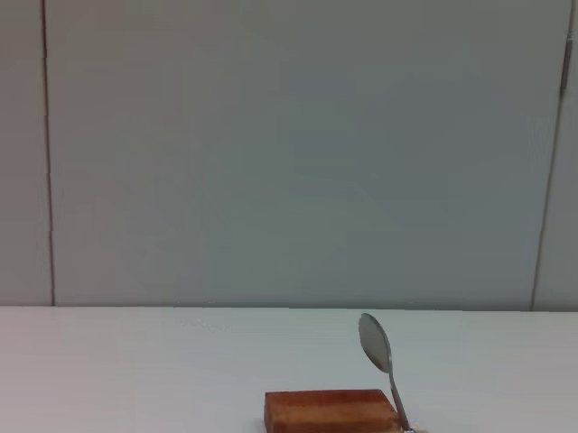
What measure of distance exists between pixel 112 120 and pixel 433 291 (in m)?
0.292

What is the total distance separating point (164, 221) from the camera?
42.6cm

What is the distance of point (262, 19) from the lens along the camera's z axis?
15.88 inches

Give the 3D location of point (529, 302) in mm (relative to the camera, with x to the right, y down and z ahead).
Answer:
(212, 72, 477)

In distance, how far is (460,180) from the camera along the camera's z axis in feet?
1.472

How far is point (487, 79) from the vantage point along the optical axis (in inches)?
17.12

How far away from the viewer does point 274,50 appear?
16.10 inches

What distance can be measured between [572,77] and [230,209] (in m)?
0.293

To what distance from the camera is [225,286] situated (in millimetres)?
441

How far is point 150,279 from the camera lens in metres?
0.433

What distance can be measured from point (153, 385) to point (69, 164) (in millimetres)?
186

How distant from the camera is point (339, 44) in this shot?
1.358 feet

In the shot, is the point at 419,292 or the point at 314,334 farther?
the point at 419,292

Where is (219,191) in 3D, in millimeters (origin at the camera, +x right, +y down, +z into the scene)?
(-49, -21, 426)

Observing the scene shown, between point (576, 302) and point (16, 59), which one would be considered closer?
point (16, 59)

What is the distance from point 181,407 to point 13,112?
9.73 inches

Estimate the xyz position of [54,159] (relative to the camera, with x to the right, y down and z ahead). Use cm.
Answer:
(-16.7, -4.4, 40.6)

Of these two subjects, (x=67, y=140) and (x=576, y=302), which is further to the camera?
(x=576, y=302)

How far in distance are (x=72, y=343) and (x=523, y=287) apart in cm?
36.1

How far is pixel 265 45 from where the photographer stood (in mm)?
407

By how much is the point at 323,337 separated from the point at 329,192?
116 mm
